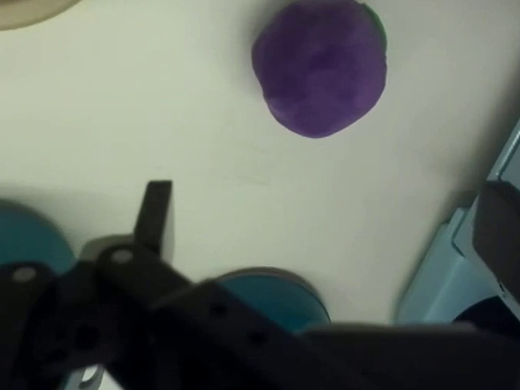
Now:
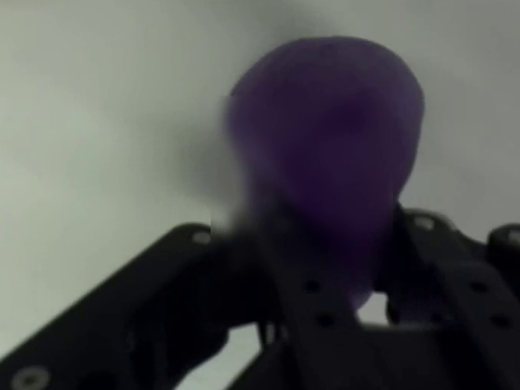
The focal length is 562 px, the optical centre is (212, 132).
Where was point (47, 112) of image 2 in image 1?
[134, 58]
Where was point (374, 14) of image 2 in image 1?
out of view
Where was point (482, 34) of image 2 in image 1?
out of view
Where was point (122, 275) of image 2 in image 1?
on the gripper
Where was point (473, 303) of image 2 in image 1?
on the gripper
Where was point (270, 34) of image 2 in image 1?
out of view
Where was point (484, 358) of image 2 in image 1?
on the gripper
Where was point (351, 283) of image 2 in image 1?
on the gripper
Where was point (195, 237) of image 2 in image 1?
on the gripper
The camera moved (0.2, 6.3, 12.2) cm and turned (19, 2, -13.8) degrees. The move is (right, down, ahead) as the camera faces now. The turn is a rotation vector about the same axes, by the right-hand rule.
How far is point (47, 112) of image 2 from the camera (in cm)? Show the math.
Same point in image 1: (134, 58)
Lens distortion: small
Corrected for the turn = (134, 58) rotated by (-19, -2, 13.8) degrees = (111, 225)
Shift in y = 225 - 112 = 113 px
Pixels from centre = 225 - 132 = 93 px
Depth = (focal length * move down - pixels from centre * move ahead) / shift = (562 * 6.3 - 93 * 12.2) / 113 = (3540.6 - 1134.6) / 113 = 2406 / 113 = 21.3 cm
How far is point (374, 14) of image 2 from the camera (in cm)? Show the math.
Same point in image 1: out of view, so can't triangulate
Depth ≈ 21.6 cm
